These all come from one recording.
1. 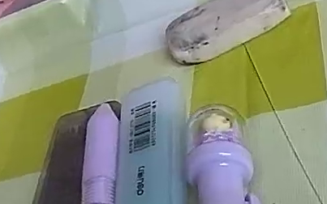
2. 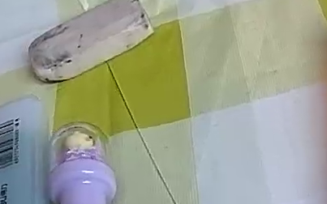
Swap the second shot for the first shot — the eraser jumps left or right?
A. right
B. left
A
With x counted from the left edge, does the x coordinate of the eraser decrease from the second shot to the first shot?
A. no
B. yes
A
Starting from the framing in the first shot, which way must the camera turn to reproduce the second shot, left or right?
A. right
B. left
A
